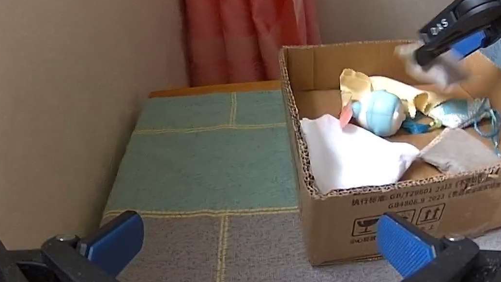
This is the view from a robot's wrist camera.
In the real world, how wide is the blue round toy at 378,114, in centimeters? Approx. 5 cm.
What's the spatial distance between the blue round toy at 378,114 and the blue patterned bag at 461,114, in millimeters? Approx. 104 mm.
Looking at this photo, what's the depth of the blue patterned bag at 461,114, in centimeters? Approx. 35 cm.
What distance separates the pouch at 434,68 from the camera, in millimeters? Approx. 314 mm.
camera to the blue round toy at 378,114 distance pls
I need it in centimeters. Approx. 33 cm.
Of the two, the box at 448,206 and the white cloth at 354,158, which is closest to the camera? The box.
